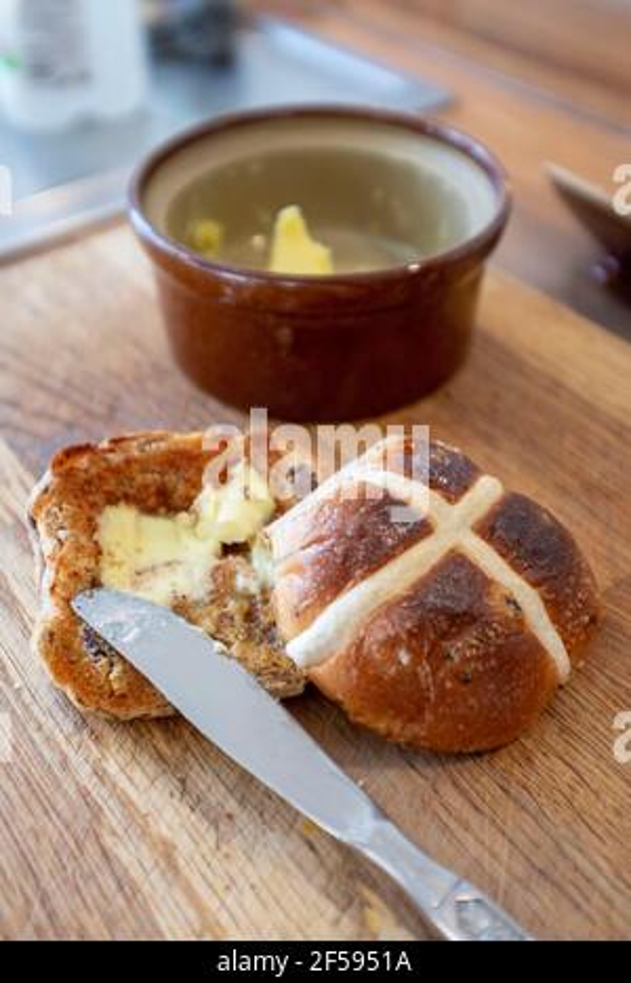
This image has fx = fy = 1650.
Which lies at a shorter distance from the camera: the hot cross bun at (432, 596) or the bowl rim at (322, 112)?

hot cross bun

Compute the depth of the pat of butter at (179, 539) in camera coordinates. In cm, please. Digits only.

42.0

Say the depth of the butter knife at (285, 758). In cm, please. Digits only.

37.2

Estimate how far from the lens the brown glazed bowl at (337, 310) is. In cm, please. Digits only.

45.7

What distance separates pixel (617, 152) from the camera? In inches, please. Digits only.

24.9

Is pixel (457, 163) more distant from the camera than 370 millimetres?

Yes

